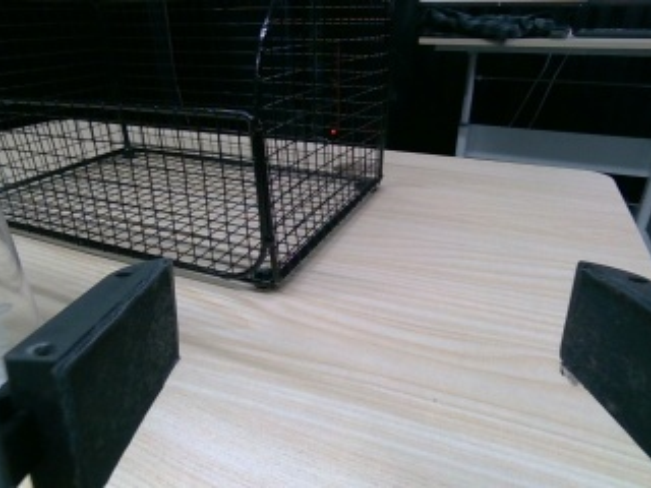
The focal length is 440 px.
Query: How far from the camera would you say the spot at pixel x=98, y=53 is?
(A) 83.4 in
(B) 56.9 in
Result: B
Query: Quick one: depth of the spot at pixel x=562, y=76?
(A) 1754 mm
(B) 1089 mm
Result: A
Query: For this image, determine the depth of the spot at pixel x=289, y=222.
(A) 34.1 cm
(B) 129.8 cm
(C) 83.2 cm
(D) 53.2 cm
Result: A
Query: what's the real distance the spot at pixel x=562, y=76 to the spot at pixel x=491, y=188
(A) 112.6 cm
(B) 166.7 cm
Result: B
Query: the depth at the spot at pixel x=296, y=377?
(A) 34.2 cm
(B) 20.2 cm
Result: B
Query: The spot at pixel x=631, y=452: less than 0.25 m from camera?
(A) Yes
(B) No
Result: A
